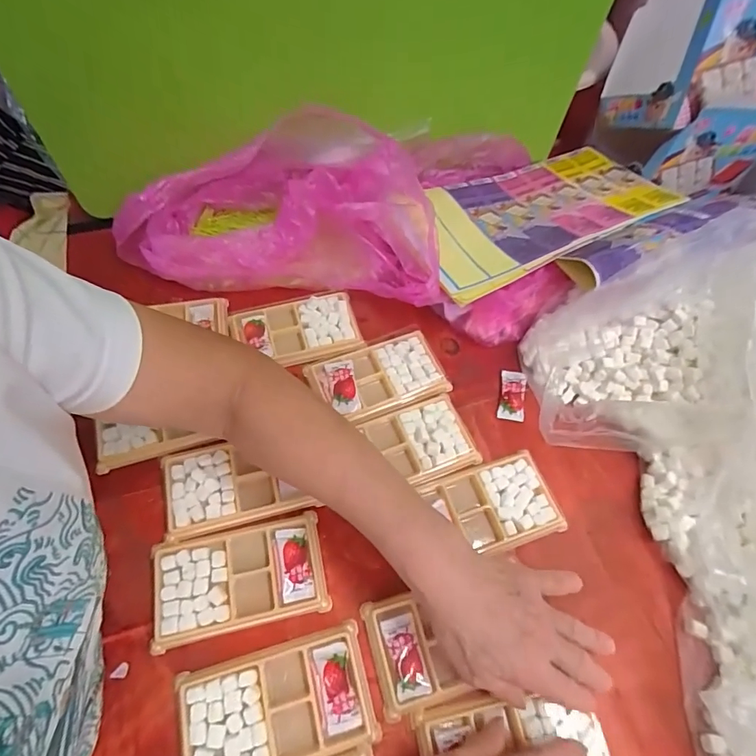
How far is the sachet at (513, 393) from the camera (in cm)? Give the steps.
Edge pixels: (515, 371), (509, 421)
Actual span ≈ 5.3 cm
Span in the image = √((515 - 509)² + (421 - 371)²) = 50 px
Focal length ≈ 460 px
Distance = focal length · actual span / span in the image = 460 · 5.3 / 50 = 48.8 cm
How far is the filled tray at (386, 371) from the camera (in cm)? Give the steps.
Edge pixels: (322, 397), (436, 358)
Actual span ≈ 12.7 cm
Span in the image = √((436 - 322)² + (397 - 358)²) = 120 px
Distance = focal length · actual span / span in the image = 460 · 12.7 / 120 = 48.7 cm
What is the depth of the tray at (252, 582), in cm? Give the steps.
Edge pixels: (154, 601), (323, 563)
Actual span ≈ 14.3 cm
Span in the image = √((323 - 154)² + (601 - 563)²) = 173 px
Distance = focal length · actual span / span in the image = 460 · 14.3 / 173 = 38.0 cm
